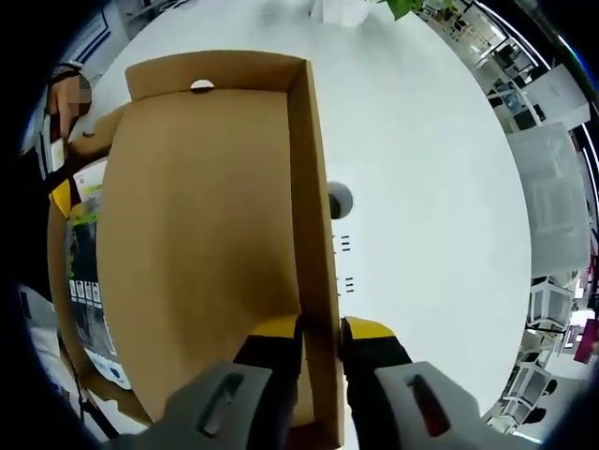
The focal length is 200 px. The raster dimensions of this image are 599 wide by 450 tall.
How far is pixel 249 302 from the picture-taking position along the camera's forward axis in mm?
124

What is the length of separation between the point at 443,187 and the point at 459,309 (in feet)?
0.58

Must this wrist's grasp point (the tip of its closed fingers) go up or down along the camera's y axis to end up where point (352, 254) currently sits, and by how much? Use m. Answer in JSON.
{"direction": "up", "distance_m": 0.030}

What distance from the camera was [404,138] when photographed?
0.742ft

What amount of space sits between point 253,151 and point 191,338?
14.8 centimetres

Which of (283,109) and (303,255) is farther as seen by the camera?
(283,109)

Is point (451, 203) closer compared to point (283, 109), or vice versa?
point (283, 109)

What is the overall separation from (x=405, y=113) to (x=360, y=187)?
6.17 inches

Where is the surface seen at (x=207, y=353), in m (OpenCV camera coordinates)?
(-0.077, 0.092, 0.109)

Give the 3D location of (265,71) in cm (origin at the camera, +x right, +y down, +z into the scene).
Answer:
(-4.0, -13.4, 12.6)

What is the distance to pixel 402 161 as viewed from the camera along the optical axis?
219 millimetres

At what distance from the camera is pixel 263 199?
0.14 metres

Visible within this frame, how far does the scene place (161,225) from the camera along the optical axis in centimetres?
10.8

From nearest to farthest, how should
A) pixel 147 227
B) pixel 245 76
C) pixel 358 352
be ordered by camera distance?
1. pixel 358 352
2. pixel 147 227
3. pixel 245 76

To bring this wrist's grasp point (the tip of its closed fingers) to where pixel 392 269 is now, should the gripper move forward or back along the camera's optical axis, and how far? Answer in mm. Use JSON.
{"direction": "forward", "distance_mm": 71}

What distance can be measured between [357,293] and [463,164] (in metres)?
0.28

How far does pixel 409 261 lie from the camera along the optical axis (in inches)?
8.01

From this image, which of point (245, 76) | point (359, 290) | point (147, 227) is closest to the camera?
point (147, 227)

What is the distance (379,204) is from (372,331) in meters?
0.15

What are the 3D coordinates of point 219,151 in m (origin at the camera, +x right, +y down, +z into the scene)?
(-0.070, -0.058, 0.129)

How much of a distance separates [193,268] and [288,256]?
0.07 meters

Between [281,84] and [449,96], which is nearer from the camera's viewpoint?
[281,84]

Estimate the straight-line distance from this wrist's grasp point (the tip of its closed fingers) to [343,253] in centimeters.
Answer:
7.2

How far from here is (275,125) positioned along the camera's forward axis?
0.15 m

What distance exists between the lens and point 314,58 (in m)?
0.22

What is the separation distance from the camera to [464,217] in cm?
23.0

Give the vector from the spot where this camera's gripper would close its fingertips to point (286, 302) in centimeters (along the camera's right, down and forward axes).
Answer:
(-2.9, -0.4, 0.2)
